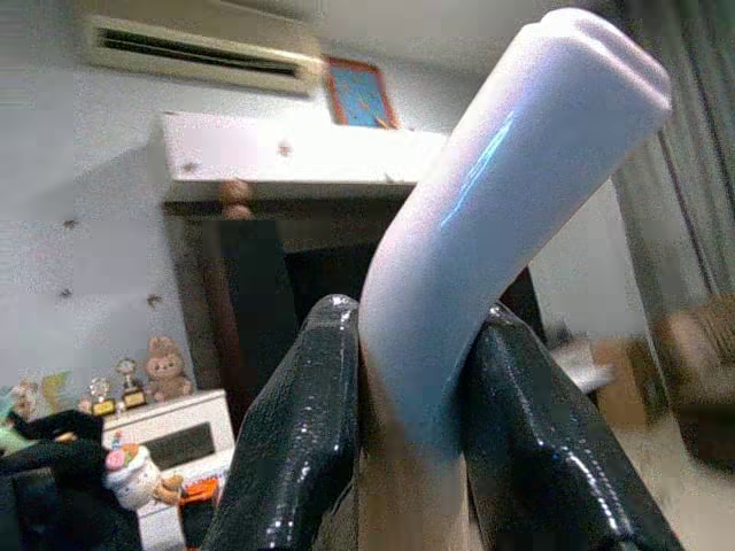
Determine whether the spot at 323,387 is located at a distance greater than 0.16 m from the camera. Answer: No.
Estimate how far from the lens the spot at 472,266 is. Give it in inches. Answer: It's 2.7 in away.
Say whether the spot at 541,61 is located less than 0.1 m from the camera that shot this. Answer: Yes.
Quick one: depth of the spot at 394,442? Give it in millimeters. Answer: Its depth is about 77 mm.
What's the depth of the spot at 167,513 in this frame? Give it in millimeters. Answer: Close to 749 mm.
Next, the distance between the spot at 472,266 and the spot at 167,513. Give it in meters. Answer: I'd say 0.855 m.
